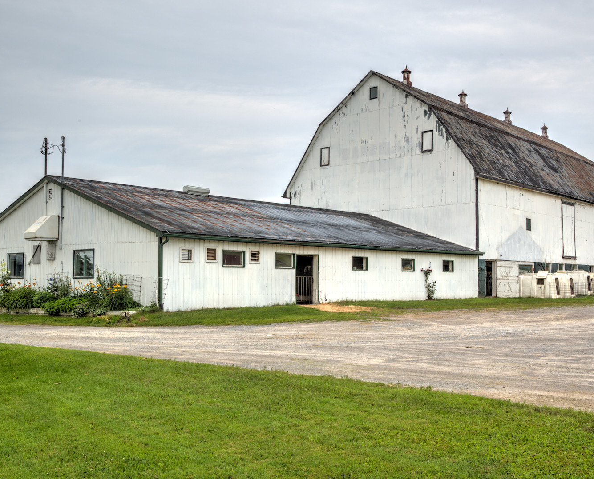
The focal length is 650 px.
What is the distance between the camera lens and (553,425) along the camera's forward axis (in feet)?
20.0

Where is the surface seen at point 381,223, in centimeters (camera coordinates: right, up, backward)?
(456, 85, -3486)

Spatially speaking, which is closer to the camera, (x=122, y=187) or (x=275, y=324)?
(x=275, y=324)

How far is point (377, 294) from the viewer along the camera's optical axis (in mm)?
26947

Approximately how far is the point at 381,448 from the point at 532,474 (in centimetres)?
126

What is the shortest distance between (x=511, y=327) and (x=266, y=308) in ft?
27.3

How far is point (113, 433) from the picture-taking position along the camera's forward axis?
633 cm

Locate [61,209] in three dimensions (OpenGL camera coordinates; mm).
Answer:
(-8841, 1146, -24505)

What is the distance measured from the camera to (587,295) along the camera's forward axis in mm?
34410

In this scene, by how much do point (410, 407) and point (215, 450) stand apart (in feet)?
7.43

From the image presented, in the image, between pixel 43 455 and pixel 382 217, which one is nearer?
pixel 43 455

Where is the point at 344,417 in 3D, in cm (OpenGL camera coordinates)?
(48, -181, -662)

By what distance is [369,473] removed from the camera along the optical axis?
201 inches

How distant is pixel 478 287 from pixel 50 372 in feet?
88.9

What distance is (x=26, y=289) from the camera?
23.5 metres

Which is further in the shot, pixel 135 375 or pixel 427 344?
pixel 427 344

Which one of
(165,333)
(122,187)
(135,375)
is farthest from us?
(122,187)

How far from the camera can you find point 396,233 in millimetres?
32080

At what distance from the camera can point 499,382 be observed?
8.56m

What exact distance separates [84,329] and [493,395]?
12659mm

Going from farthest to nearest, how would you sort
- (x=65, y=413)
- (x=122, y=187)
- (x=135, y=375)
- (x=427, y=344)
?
(x=122, y=187) > (x=427, y=344) > (x=135, y=375) > (x=65, y=413)

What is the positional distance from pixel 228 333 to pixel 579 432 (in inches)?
413

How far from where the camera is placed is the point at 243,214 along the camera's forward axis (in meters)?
26.8
